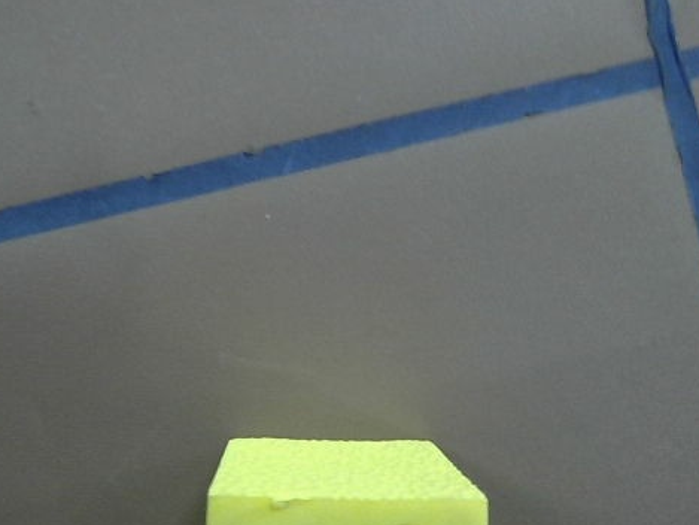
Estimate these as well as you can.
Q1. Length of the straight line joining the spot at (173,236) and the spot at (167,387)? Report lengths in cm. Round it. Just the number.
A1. 5

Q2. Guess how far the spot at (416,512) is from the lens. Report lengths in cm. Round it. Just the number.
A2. 15

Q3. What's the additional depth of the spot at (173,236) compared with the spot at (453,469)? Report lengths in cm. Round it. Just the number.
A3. 3

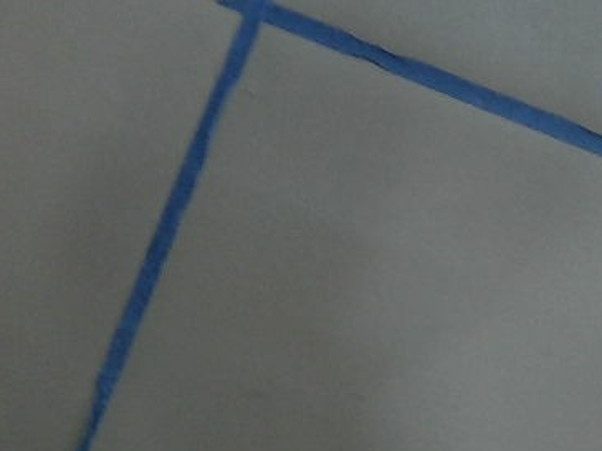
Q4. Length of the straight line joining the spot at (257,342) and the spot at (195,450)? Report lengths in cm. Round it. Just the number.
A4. 6

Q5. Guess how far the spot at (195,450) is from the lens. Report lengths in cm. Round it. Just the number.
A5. 37

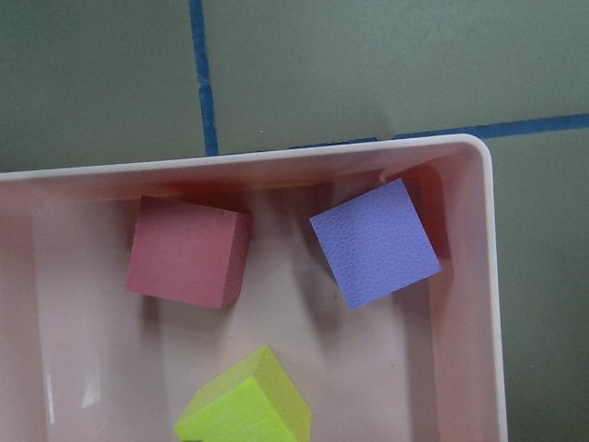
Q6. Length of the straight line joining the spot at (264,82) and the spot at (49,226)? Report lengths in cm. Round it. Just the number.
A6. 20

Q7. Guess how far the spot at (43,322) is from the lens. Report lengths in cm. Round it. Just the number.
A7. 33

